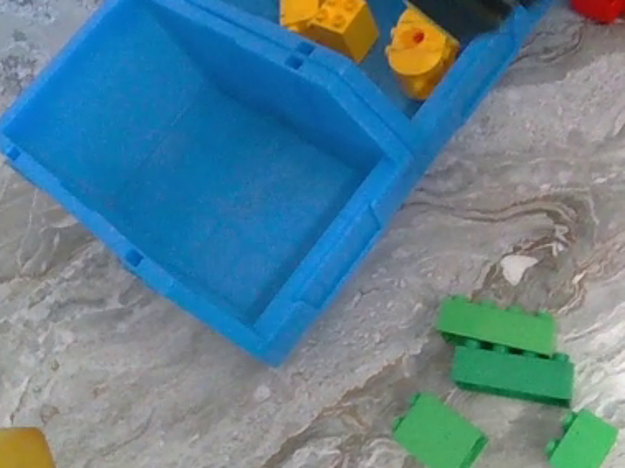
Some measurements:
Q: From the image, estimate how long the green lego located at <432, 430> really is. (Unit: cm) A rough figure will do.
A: 4 cm.
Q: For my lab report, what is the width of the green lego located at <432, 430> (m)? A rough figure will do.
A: 0.03 m.
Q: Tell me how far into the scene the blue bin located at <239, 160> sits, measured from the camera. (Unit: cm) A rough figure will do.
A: 50 cm.
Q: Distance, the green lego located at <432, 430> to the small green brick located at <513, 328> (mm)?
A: 70 mm.
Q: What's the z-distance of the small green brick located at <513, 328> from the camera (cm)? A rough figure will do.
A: 35 cm.
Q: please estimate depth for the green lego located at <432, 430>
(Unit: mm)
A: 344 mm.
